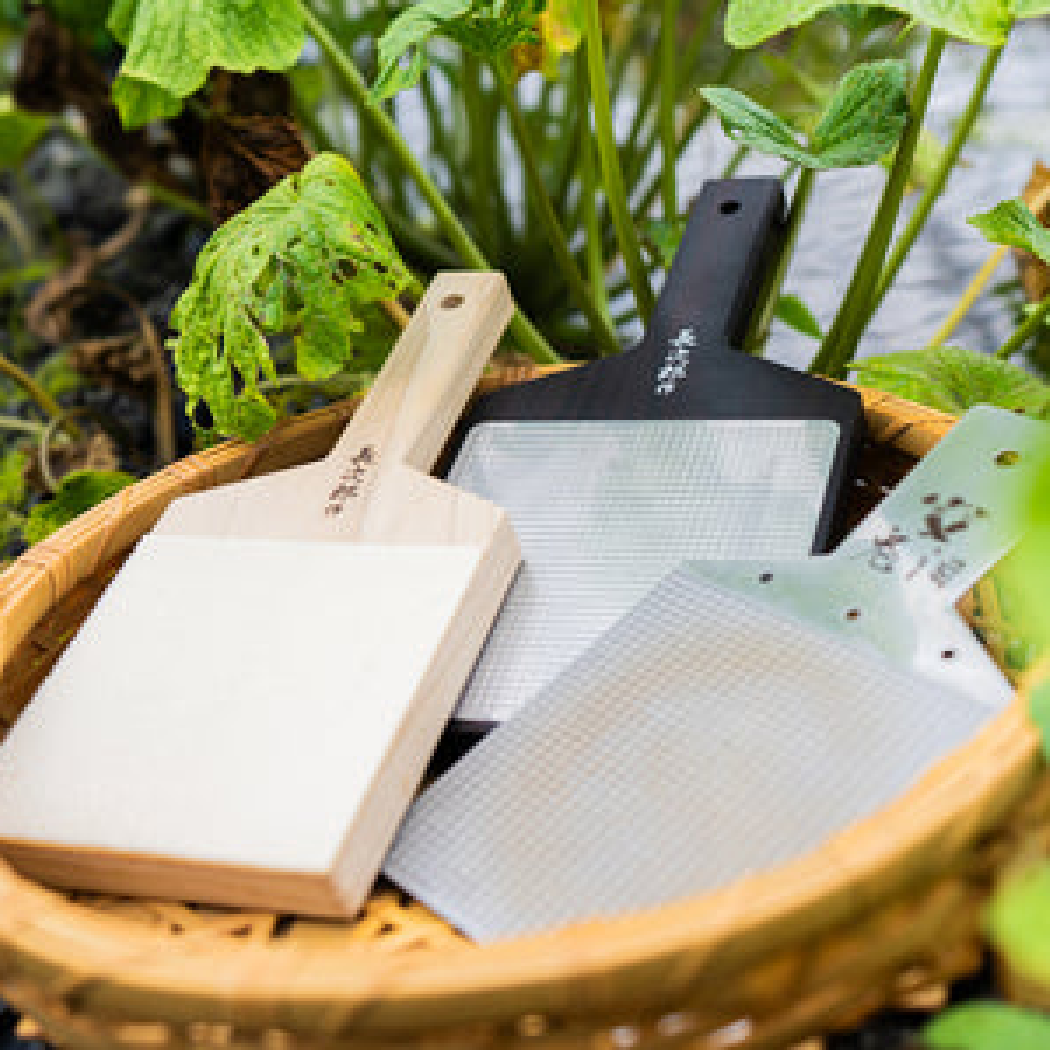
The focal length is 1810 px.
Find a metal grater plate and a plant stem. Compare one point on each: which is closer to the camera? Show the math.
Metal grater plate: pixel (673, 768), depth ≈ 45.9 cm
Plant stem: pixel (880, 229), depth ≈ 63.6 cm
Depths: 45.9 < 63.6
Closer to the camera: metal grater plate
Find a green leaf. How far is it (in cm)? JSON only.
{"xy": [281, 292], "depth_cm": 56.7}
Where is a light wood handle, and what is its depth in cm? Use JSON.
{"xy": [428, 372], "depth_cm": 58.7}
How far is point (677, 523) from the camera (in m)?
0.546
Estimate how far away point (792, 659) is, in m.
0.469
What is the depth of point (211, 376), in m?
0.574
